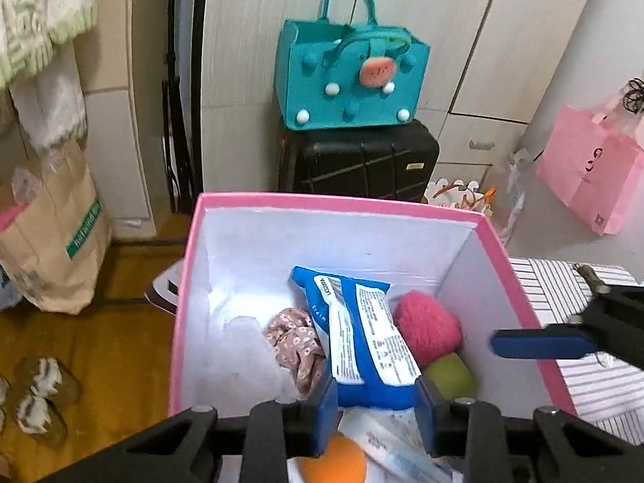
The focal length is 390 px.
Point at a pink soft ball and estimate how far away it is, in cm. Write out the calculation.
Position in the image: (431, 331)
Edge pixels: (410, 292), (445, 355)
Size in the image = √((445 − 410)² + (355 − 292)²) = 72 px
True size ≈ 5.6 cm
Distance from the camera = focal length × true size / size in the image = 390 × 5.6 / 72 = 30.3 cm
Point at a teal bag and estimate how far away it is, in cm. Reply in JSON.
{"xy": [337, 75], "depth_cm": 63.0}
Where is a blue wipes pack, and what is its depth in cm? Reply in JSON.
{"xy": [374, 368], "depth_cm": 24.1}
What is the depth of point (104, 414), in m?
0.754
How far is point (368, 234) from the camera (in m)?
0.263
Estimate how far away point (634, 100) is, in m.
0.709
